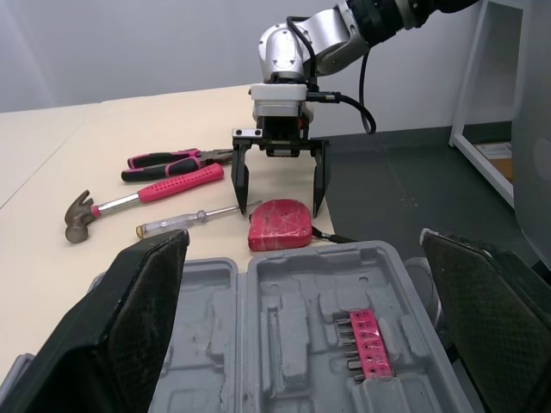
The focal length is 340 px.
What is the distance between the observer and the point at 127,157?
1.602 feet

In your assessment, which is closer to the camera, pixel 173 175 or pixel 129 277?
pixel 129 277

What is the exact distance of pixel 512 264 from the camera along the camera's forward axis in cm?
7.1

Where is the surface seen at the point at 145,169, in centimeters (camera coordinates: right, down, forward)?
(-16.6, -4.4, 41.9)

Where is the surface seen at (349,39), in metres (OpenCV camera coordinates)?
(0.070, -0.164, 0.330)

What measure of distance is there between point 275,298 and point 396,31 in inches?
11.00

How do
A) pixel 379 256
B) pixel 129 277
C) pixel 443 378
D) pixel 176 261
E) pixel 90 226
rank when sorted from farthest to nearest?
pixel 90 226 → pixel 379 256 → pixel 443 378 → pixel 176 261 → pixel 129 277

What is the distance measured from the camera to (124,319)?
6.1 cm

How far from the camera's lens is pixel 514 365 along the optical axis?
0.209 feet

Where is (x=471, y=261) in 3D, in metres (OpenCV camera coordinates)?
(0.045, 0.013, 0.078)

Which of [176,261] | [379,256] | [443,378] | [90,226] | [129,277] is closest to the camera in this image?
[129,277]

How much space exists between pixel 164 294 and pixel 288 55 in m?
0.299

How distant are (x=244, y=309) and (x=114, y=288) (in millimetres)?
185

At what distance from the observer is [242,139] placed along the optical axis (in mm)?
336

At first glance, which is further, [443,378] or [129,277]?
[443,378]

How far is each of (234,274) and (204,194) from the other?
0.154 m

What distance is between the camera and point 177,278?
0.090 m

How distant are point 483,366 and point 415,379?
0.496ft

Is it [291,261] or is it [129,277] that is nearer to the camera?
[129,277]

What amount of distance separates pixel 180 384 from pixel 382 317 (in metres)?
0.140

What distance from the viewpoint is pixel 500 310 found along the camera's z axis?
0.067 meters

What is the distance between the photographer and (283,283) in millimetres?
268

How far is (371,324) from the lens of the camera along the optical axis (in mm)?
221
